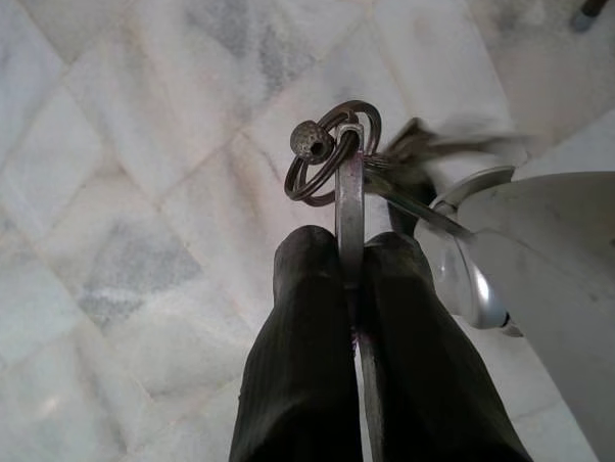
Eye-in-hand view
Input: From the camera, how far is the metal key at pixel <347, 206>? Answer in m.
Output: 0.084
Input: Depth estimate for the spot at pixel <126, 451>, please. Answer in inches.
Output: 32.6
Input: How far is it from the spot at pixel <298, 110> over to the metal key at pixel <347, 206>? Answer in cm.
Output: 58.2
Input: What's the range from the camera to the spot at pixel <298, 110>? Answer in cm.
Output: 63.7
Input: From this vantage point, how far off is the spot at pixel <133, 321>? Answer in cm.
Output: 76.7
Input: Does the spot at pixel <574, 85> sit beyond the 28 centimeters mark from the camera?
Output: Yep.
